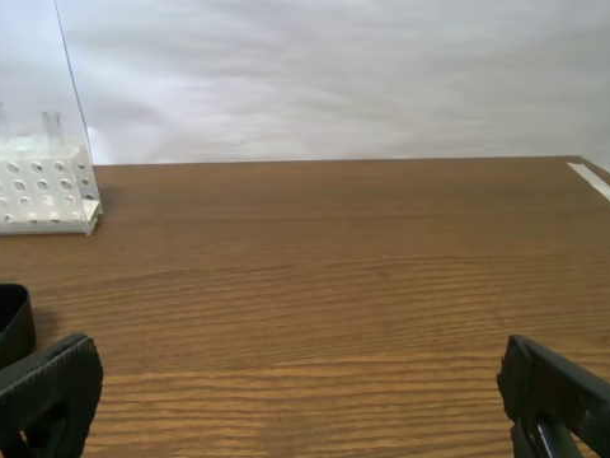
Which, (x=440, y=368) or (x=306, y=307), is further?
(x=306, y=307)

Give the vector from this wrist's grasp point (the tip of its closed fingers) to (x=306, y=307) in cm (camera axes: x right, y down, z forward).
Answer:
(0.2, 3.9, 26.7)

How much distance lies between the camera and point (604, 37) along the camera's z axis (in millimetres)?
595

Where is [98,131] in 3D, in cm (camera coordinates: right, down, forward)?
(-28.8, -13.6, 57.5)

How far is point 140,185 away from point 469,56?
1.601ft

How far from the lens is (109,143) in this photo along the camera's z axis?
58.6cm

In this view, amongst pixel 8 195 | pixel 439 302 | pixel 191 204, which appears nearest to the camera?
pixel 439 302

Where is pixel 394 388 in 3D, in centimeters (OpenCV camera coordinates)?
(6.4, 11.4, 29.6)

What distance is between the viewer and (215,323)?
1.127 feet

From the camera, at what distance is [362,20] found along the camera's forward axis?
1.783 ft

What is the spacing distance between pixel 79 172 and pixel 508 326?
0.435 m

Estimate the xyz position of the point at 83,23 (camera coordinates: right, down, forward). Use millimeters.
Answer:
(-271, -251, 504)

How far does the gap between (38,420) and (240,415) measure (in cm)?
21.4

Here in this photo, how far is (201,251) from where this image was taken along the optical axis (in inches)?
16.88

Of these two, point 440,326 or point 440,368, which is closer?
point 440,368

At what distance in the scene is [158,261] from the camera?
41.1cm

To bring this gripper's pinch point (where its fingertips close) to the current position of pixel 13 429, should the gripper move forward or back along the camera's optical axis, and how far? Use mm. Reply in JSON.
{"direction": "back", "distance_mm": 28}

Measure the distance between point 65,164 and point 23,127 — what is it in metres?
0.224

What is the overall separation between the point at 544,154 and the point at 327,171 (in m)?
0.376

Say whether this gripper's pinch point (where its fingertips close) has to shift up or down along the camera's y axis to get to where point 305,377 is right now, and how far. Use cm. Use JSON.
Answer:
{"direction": "down", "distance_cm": 7.8}

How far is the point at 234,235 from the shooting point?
0.456m

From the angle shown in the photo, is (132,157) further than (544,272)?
Yes

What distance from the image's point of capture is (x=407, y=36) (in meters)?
0.560

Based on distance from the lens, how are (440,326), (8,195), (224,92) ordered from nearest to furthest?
(440,326) → (8,195) → (224,92)

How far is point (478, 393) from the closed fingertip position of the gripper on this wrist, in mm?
249

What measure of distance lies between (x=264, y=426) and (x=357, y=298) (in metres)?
0.148

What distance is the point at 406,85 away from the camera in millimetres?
598
